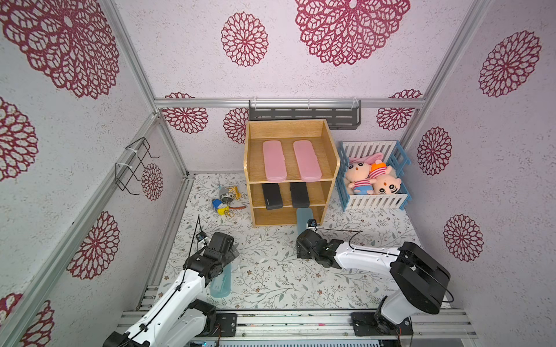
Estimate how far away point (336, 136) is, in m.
1.121
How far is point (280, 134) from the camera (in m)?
0.912
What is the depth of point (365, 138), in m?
1.131
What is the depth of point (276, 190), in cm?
91.5
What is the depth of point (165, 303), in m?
0.475
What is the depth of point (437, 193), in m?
0.918
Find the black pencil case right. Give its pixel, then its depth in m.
(300, 188), 0.925 m
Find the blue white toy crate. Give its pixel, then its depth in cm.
(396, 156), 115.4 cm
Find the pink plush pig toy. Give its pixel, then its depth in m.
(357, 171), 1.031 m
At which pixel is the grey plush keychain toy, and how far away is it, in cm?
(226, 197), 105.7 cm
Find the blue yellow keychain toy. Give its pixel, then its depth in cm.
(222, 209), 103.2 cm
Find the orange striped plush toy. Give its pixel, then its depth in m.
(384, 181), 1.015 m
